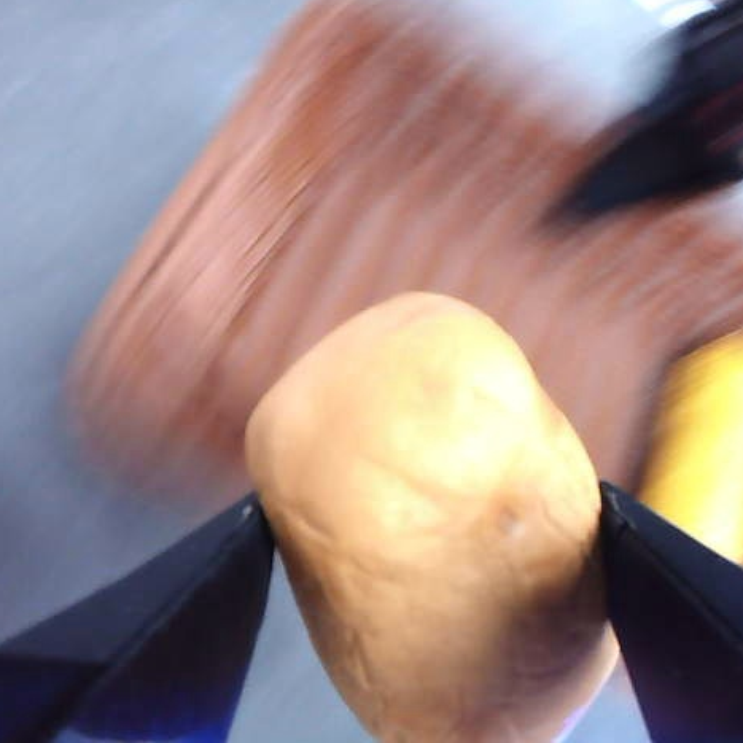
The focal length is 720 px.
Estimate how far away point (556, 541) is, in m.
0.111
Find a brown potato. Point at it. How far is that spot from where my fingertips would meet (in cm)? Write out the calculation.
Where the fingertips would meet: at (434, 508), depth ~ 13.3 cm
Brown potato: at (431, 536), depth ~ 10.4 cm
Forward = object depth - fingertip depth = 10.4 - 13.3 = -2.9 cm
Right of the fingertips ~ 0.0 cm
Down from the fingertips ~ -0.2 cm
Distance = sqrt(forward**2 + right**2 + down**2) = sqrt((-2.9)**2 + 0.0**2 + (-0.2)**2) = 2.9 cm
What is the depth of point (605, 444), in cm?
36.0
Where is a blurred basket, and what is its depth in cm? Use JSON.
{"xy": [314, 250], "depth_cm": 34.6}
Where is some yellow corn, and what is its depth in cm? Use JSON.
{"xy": [726, 433], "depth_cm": 33.9}
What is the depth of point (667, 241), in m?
0.378
